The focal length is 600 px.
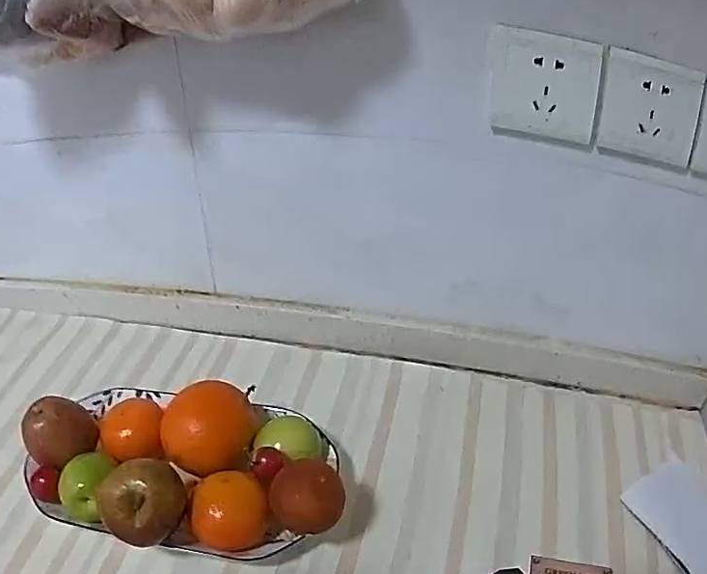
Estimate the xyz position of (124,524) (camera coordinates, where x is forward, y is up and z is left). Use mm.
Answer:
(366, -162, 156)

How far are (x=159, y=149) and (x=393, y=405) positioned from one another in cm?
33.0

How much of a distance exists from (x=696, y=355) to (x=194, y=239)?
536 mm

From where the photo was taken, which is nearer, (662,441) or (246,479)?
(246,479)

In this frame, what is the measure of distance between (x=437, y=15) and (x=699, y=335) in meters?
0.389

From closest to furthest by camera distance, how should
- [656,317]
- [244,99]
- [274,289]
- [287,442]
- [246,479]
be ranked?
[246,479]
[287,442]
[244,99]
[656,317]
[274,289]

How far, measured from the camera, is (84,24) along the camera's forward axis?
373mm

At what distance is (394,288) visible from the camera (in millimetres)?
588

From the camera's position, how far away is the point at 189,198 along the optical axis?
56.8 cm

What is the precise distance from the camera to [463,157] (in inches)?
19.63

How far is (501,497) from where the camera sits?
1.564 feet

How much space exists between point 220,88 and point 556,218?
12.24 inches

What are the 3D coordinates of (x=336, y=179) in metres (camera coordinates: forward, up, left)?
(0.532, 0.096, 0.013)

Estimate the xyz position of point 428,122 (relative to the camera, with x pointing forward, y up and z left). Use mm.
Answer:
(486, 138, -66)

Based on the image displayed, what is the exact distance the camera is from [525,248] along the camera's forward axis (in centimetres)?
53.5

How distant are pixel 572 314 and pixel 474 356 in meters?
0.111

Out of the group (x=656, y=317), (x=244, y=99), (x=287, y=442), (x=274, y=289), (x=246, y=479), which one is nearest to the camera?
(x=246, y=479)

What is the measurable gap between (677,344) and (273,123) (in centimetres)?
44.5

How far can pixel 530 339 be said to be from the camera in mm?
584

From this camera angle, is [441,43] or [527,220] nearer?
[441,43]

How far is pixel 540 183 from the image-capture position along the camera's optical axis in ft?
1.629

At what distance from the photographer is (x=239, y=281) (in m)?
0.617

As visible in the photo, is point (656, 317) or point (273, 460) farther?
point (656, 317)
